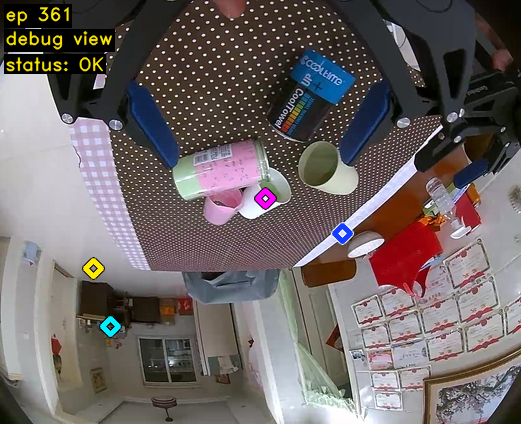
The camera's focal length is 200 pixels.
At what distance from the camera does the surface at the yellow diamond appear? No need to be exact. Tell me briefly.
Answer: Close to 219 centimeters.
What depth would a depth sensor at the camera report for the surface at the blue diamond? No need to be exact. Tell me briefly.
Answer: Roughly 67 centimeters.
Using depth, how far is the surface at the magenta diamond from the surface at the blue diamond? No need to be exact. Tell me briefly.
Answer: ~46 centimeters
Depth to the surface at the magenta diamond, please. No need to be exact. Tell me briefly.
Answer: It's 32 centimeters away.
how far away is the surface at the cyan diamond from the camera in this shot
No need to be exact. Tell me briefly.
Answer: Looks like 312 centimeters.
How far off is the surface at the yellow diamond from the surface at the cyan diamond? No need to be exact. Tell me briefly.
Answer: That's roughly 206 centimeters.
